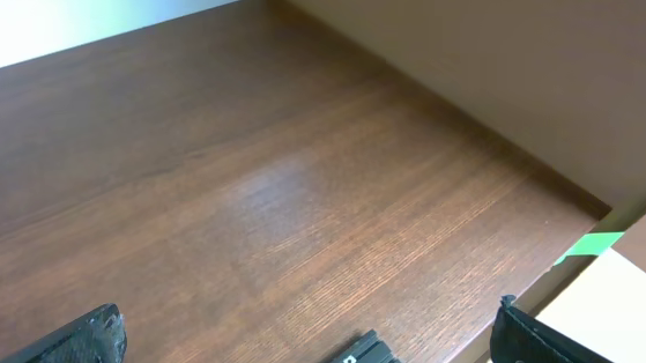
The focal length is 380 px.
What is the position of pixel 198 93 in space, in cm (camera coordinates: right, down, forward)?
(-20.8, -14.7, 61.7)

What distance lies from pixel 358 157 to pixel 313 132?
8.1 cm

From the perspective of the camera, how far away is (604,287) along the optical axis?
133.0 centimetres

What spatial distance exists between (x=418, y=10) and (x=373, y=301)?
1.485 feet

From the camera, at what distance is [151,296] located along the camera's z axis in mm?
378

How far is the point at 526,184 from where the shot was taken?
1.667ft

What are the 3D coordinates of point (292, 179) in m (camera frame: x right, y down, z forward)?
(-0.040, -0.002, 0.494)

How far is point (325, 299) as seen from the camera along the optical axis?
1.270 ft

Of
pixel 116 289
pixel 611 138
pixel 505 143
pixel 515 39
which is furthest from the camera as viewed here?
pixel 505 143

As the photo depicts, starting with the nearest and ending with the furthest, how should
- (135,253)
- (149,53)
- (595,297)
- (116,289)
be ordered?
1. (116,289)
2. (135,253)
3. (149,53)
4. (595,297)

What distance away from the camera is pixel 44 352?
0.217ft

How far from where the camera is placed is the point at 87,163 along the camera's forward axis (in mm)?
499

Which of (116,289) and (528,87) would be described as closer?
(116,289)

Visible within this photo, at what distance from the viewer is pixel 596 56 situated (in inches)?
16.88

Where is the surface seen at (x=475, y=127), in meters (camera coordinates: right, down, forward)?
(0.232, -0.082, 0.582)

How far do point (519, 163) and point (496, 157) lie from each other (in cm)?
3.1

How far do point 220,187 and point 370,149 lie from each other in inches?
8.50

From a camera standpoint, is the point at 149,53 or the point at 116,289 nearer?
the point at 116,289

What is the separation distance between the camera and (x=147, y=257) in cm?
40.8

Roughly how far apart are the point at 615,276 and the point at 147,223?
5.177 ft

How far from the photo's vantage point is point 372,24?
691mm

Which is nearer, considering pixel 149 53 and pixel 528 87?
pixel 528 87

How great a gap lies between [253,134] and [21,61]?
0.489 meters
